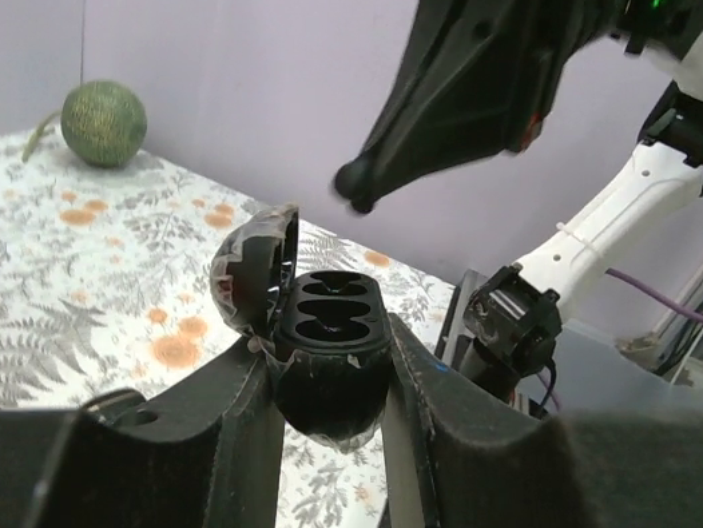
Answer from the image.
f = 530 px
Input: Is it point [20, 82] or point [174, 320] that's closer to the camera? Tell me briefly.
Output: point [174, 320]
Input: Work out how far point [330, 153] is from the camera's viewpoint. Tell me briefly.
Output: 32.2 inches or so.
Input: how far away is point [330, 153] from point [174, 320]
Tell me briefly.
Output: Roughly 15.4 inches in a straight line.
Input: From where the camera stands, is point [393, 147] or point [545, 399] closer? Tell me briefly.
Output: Point [393, 147] is closer.
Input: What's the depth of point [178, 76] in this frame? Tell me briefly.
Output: 33.3 inches.
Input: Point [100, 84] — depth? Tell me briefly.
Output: 28.6 inches from the camera.
